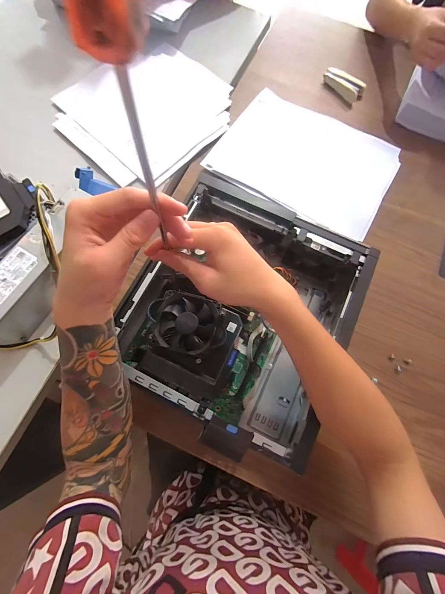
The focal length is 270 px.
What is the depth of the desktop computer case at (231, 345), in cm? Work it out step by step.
Edge pixels: (309, 222), (205, 445)
Actual span ~ 36.4 cm
Span in pixels = sqrt((309 - 205)**2 + (445 - 222)**2) = 246 px
Distance from the camera = focal length * actual span / span in pixels = 270 * 36.4 / 246 = 40.0 cm
